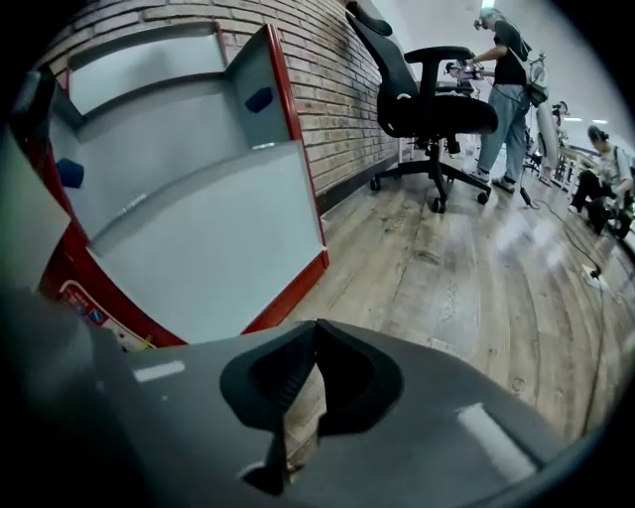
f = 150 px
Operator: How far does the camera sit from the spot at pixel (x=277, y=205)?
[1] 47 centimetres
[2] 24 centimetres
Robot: [2] 24 centimetres
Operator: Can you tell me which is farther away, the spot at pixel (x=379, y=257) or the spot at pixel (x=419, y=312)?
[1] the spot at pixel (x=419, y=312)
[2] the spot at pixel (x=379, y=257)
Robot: [2] the spot at pixel (x=379, y=257)
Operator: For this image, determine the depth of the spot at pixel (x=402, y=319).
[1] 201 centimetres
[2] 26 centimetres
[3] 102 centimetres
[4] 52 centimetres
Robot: [2] 26 centimetres
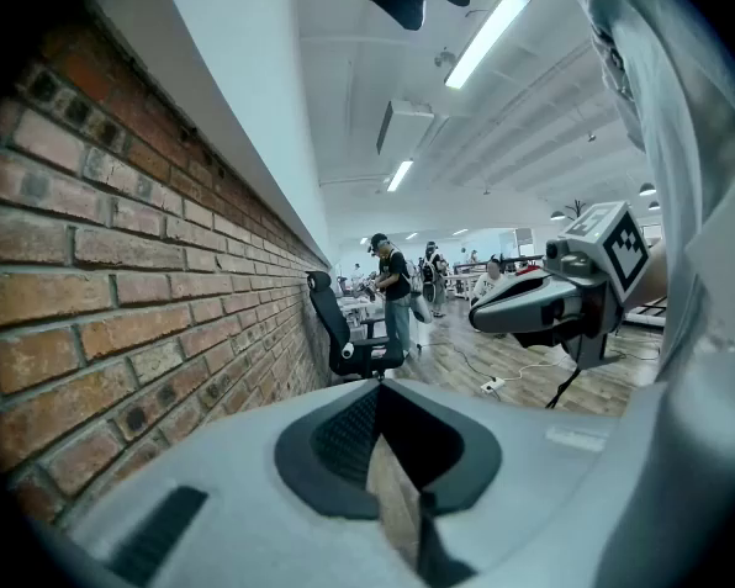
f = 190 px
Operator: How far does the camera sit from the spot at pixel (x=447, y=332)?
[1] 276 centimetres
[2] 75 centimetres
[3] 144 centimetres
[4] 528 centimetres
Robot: [1] 276 centimetres
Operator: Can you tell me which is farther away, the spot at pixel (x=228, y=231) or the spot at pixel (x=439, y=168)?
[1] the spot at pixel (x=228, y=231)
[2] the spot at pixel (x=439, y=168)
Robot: [2] the spot at pixel (x=439, y=168)
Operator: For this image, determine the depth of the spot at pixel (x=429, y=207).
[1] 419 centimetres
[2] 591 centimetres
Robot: [1] 419 centimetres
